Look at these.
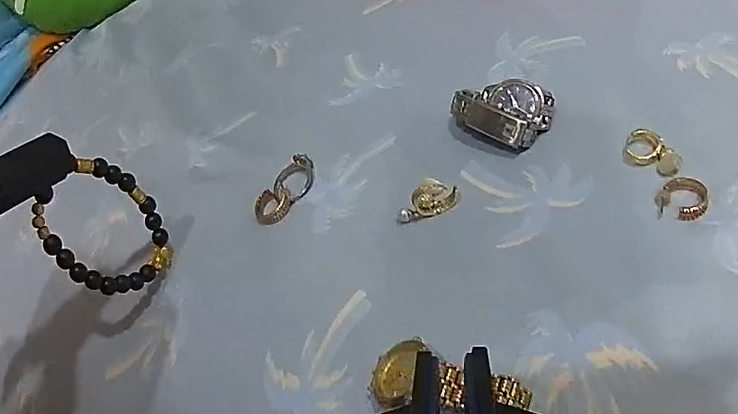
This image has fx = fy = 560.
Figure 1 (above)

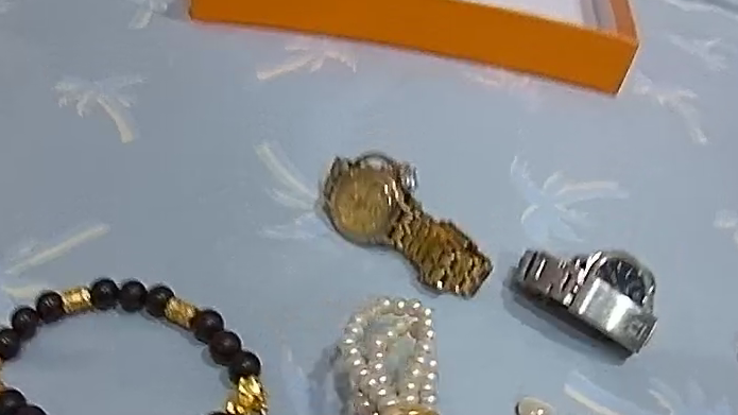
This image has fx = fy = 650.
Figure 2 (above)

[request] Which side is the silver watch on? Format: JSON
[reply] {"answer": "right"}
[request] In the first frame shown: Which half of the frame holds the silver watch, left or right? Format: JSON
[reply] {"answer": "right"}
